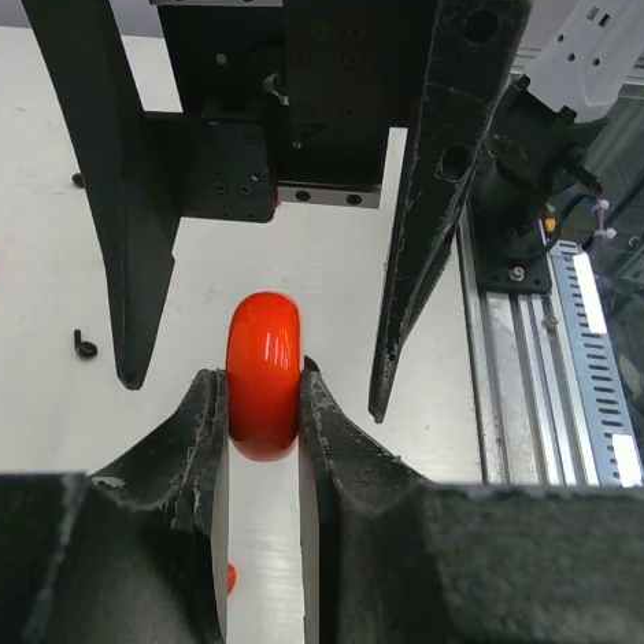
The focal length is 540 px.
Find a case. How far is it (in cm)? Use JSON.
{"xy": [265, 377], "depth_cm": 13.5}
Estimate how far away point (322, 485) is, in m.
0.076
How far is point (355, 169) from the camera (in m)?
0.200
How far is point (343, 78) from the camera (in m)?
0.158
